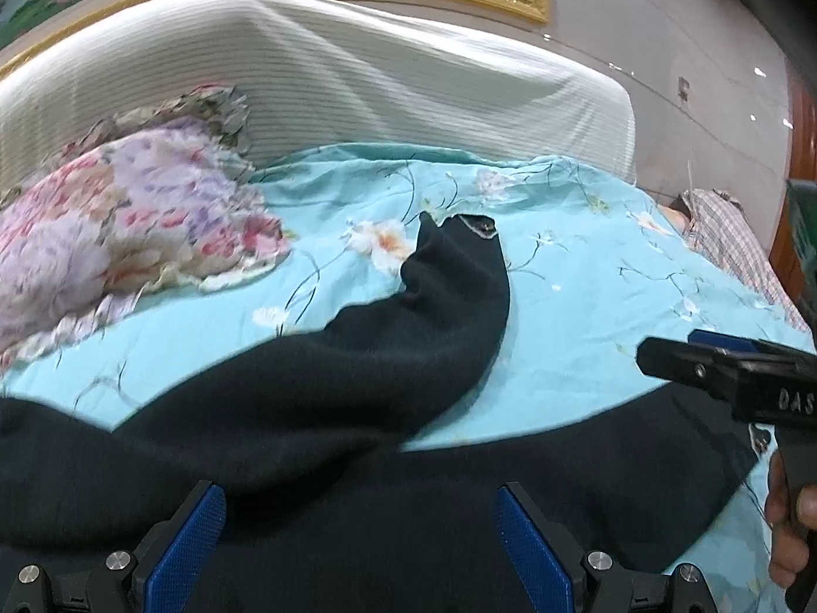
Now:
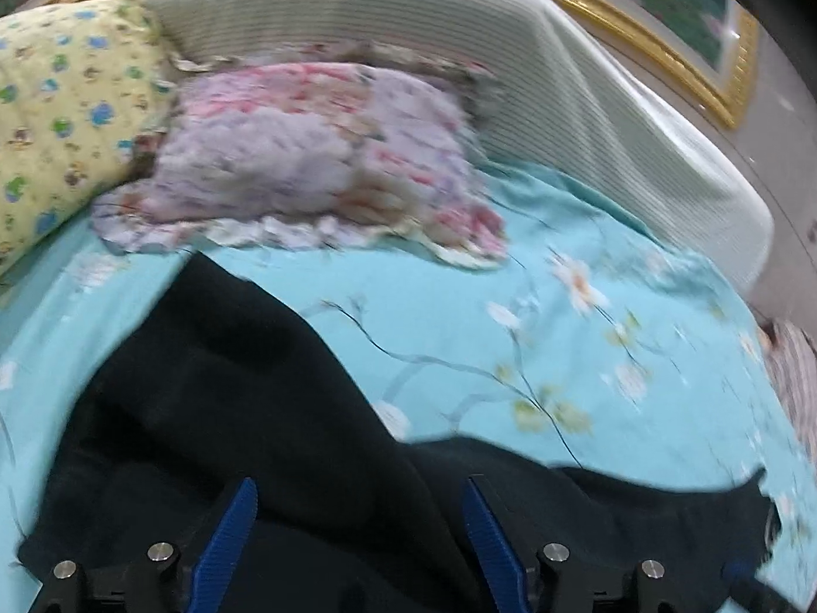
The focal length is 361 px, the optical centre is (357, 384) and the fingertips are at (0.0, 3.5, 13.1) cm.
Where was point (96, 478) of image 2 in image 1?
out of view
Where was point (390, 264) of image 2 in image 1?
[154, 317]
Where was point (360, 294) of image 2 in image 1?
[123, 359]
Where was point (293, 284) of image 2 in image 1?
[74, 375]
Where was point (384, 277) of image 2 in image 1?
[147, 332]
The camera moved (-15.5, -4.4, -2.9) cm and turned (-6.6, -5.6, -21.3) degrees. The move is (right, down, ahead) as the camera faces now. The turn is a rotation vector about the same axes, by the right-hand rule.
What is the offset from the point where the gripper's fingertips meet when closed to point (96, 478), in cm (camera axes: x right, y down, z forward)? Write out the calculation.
Same point in image 1: out of view, so can't triangulate
Depth by eye ≈ 16.8 cm
Right of the camera ≈ -15.5 cm
Down from the camera ≈ 5.5 cm
From the fingertips = (right, down, depth) − fingertips = (-15.5, 5.5, 16.8) − (0.0, 3.5, 13.1) = (-15.5, 2.0, 3.7) cm
Would closing now pinch that exact spot? no
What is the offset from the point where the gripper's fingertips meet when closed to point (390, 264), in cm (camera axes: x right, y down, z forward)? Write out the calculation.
Same point in image 1: (154, 317)
Lens distortion: too large to triangulate
Depth by eye ≈ 33.7 cm
Right of the camera ≈ 3.2 cm
Down from the camera ≈ -11.7 cm
From the fingertips = (right, down, depth) − fingertips = (3.2, -11.7, 33.7) − (0.0, 3.5, 13.1) = (3.2, -15.2, 20.6) cm
Would closing now pinch that exact spot? no
